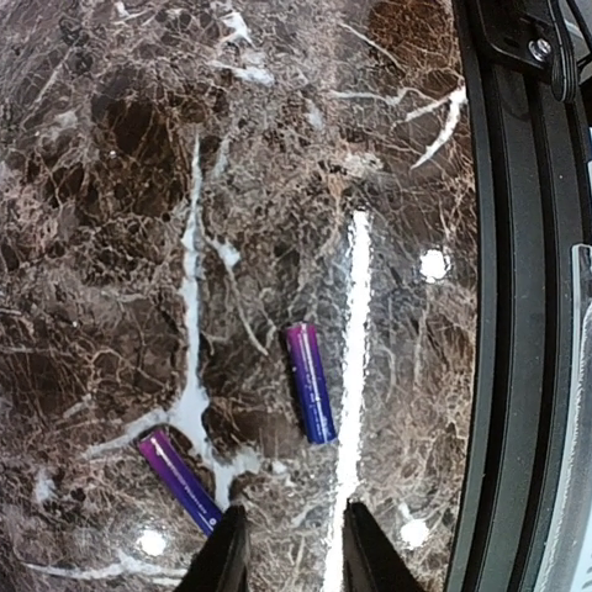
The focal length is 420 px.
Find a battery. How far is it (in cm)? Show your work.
Pixel: (301, 336)
Edge pixels: (298, 323), (322, 443)
Span in pixels = √((322 − 298)² + (443 − 323)²) = 122 px
True span ≈ 4.2 cm
Distance from the camera = focal length × true span ÷ span in pixels = 420 × 4.2 ÷ 122 = 14.5 cm
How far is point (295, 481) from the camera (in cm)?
14.6
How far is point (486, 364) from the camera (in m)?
0.162
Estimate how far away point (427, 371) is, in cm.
15.7
